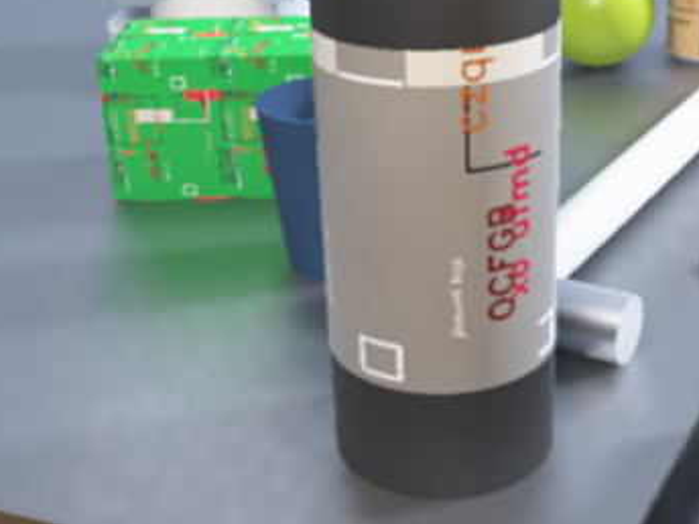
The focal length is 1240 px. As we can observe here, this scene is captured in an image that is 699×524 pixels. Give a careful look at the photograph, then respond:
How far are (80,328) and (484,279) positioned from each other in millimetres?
215

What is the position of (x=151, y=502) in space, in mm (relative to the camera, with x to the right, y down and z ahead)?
(-64, 78, 413)

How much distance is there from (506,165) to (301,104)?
219 millimetres

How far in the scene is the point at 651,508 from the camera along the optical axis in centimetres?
35.9

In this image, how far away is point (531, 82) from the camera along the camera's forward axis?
0.35 metres

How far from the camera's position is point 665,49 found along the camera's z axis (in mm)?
835

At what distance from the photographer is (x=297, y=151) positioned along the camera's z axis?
1.694 feet

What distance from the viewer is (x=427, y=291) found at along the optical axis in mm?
371

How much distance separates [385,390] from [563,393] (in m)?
0.09

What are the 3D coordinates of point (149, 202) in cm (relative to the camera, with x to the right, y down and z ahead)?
(-10.2, -3.1, 63.8)

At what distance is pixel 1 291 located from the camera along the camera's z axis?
0.56 metres

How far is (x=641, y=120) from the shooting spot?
2.334 feet

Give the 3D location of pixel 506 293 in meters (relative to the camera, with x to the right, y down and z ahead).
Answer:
(0.048, 0.010, 0.376)

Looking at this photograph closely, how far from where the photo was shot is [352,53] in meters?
0.35

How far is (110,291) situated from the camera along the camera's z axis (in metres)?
0.55
